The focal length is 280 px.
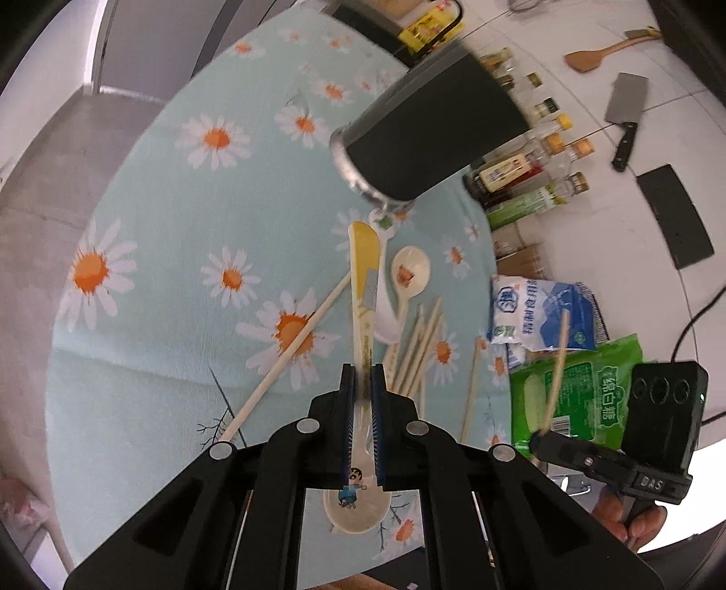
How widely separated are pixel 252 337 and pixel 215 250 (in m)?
0.06

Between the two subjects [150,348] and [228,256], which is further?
[228,256]

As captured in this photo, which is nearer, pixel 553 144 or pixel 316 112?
pixel 316 112

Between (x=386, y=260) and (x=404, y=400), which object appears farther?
(x=386, y=260)

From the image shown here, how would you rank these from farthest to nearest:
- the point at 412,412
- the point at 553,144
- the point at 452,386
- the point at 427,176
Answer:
1. the point at 553,144
2. the point at 452,386
3. the point at 427,176
4. the point at 412,412

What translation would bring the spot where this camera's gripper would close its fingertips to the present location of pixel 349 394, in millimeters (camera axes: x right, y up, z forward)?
(-6, 2, -32)

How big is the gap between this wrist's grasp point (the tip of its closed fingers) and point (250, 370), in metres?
0.07

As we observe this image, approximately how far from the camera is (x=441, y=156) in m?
0.21

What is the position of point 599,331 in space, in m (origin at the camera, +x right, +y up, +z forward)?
(0.326, -0.039, 0.287)

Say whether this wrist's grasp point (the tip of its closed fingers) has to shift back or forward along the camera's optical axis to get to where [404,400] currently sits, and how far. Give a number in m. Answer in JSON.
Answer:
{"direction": "back", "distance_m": 0.035}

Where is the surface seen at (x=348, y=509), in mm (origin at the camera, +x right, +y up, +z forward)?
(-10, -120, 132)

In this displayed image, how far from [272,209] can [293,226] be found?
2.1 centimetres

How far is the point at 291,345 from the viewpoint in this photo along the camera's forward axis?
0.556 ft

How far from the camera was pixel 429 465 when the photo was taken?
6.3 cm

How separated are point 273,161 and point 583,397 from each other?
1.457 ft

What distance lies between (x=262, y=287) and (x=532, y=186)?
1.517 feet

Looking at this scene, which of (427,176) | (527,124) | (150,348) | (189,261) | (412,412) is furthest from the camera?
(427,176)

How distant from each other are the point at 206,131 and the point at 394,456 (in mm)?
236

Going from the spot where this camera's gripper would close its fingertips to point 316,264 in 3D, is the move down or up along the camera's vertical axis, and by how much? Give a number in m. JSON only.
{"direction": "up", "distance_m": 0.063}

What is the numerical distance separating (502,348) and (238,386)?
1.146ft

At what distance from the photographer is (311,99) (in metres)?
0.25

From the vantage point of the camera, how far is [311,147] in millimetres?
227

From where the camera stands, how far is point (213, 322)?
0.462 feet

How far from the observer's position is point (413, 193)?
10.42 inches

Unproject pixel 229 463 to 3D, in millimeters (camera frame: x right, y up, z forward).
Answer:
(-37, -43, 60)

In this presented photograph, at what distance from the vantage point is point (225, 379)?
5.38 inches

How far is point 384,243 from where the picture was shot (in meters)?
0.24
